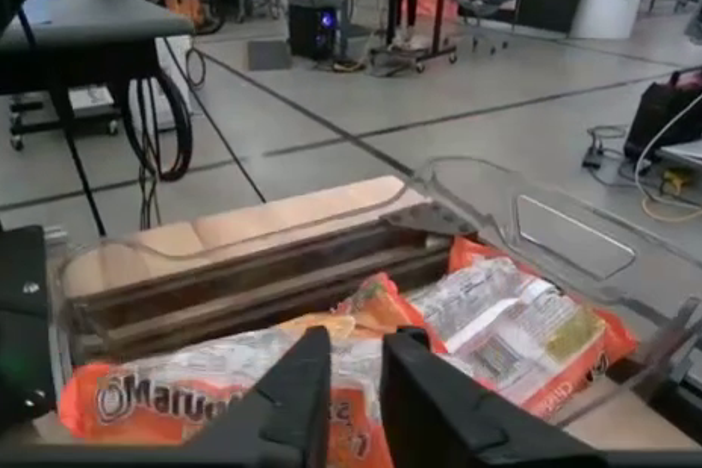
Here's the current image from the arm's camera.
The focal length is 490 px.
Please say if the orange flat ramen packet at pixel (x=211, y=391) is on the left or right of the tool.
left
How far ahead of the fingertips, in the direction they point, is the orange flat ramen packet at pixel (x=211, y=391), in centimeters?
around 1.3 centimeters
